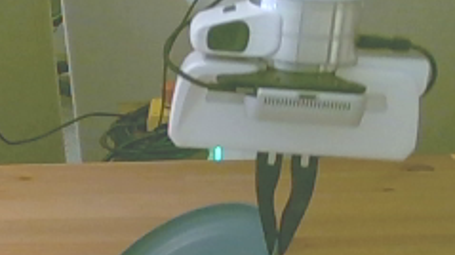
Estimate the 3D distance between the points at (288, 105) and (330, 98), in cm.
3.3
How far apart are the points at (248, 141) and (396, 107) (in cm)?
11.7
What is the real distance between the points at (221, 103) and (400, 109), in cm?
13.9
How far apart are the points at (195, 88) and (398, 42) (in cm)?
16.0
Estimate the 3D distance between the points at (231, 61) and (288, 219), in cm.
14.8
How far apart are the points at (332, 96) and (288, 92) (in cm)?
3.4
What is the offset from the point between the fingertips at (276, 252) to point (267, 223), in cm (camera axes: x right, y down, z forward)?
-1.2, -2.5, -2.3
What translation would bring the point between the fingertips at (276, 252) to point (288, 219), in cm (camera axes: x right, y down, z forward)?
0.5, -2.9, -2.5
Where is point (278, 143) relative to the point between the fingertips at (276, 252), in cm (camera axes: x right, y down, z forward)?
-0.8, -8.9, -6.0
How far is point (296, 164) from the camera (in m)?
0.611
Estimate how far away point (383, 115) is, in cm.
58.4
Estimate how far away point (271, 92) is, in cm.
58.4
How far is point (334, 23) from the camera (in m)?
0.535
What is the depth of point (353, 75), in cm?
57.2
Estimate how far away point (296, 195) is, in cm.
62.2
